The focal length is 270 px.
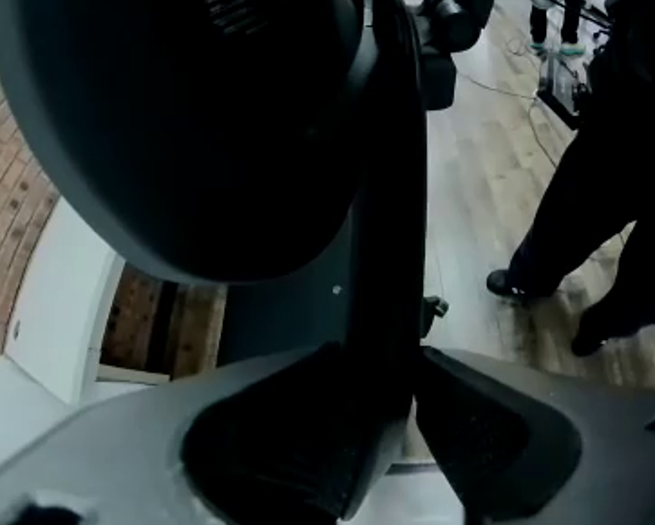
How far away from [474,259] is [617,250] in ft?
2.22

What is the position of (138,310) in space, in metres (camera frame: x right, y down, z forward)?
(-0.974, 0.272, 1.330)

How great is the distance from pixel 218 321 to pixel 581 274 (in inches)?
66.29

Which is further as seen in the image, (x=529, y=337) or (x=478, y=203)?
(x=478, y=203)

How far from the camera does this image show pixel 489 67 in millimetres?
1343

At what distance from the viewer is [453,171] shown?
1189 mm

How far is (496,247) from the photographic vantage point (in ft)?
3.30

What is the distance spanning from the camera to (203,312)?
143.7 centimetres

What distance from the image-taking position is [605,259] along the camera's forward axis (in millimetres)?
802

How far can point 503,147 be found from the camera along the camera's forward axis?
112.7 centimetres

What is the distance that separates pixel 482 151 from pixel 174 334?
6.228ft

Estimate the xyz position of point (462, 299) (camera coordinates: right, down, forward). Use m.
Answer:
(0.523, 0.162, 1.000)

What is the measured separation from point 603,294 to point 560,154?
2.434 ft

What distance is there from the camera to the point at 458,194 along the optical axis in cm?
113.9

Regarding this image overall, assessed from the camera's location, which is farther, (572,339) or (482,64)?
(482,64)

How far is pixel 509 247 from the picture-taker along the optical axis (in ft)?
3.23

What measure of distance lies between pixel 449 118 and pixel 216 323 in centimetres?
168.8

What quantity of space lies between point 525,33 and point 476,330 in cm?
238.9

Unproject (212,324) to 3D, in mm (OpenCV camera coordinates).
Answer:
(-586, 326, 1394)

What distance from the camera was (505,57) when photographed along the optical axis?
4.364ft

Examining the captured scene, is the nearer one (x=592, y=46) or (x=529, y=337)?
(x=529, y=337)
